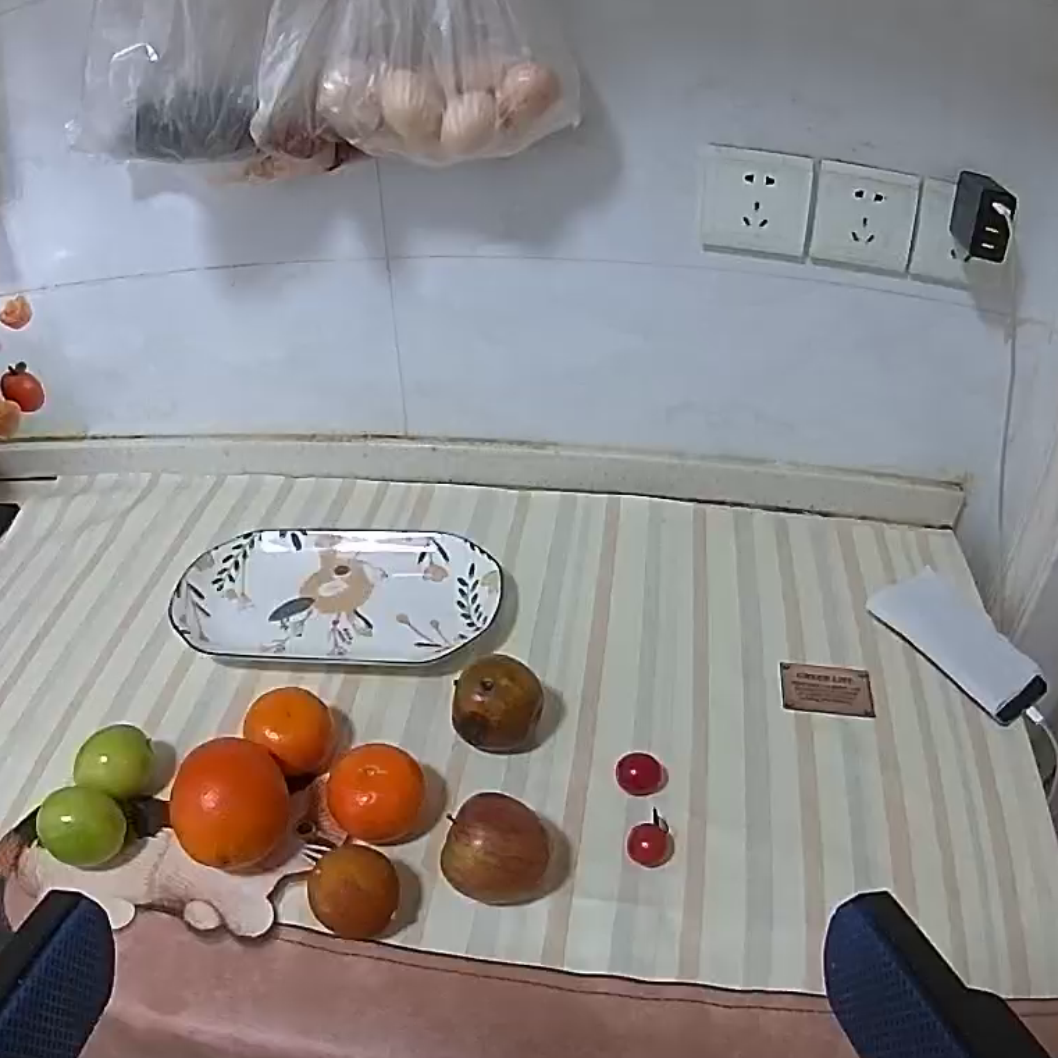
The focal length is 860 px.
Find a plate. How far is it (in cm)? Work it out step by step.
Position in the image: (262, 595)
Opposite edges: (171, 594), (501, 599)
Size in the image = √((501 - 171)² + (599 - 594)²) = 330 px
Physical size ≈ 27.9 cm
Distance = focal length × physical size / size in the image = 860 × 27.9 / 330 = 72.7 cm
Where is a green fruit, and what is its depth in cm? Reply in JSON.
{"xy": [84, 827], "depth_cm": 52.0}
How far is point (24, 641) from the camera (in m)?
0.71
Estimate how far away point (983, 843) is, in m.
0.51
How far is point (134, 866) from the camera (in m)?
0.54
